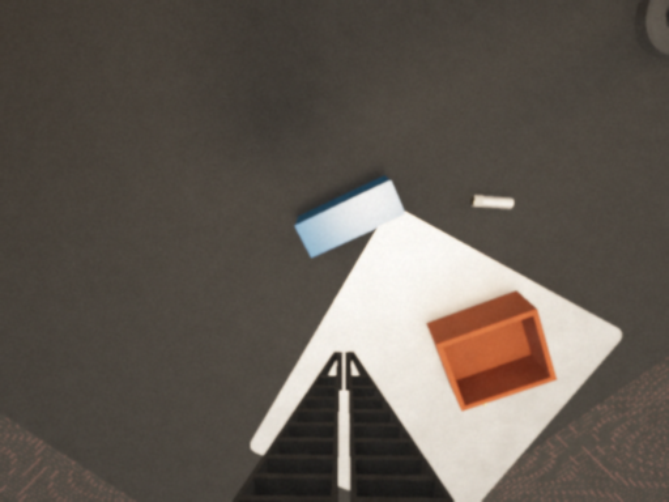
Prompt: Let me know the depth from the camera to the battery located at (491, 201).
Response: I'd estimate 19.6in.

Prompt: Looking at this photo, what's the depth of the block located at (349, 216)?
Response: It's about 18.3in away.

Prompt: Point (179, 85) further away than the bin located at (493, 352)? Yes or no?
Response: no

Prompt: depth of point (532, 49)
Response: Approximately 18.0in.

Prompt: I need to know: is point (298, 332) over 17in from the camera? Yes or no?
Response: yes

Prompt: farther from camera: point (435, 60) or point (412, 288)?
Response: That's point (412, 288).

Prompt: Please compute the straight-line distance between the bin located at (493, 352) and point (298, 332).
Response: Approximately 11.4in.

